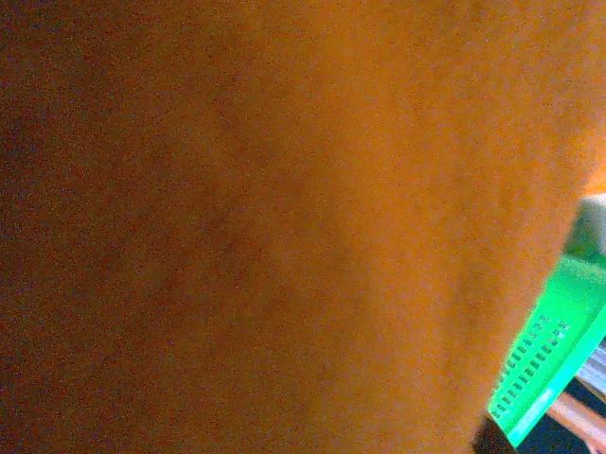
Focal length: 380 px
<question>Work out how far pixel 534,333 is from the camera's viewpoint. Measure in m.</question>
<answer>0.276 m from the camera.</answer>
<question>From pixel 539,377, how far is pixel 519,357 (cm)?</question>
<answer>Looks like 1.8 cm.</answer>
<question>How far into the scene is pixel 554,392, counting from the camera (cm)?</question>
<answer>Estimated at 25.8 cm.</answer>
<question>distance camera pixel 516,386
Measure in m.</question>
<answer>0.271 m, roughly.</answer>
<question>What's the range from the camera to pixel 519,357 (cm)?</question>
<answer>Pixel 519,357 sits about 27.6 cm away.</answer>
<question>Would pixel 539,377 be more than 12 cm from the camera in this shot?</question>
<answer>yes</answer>
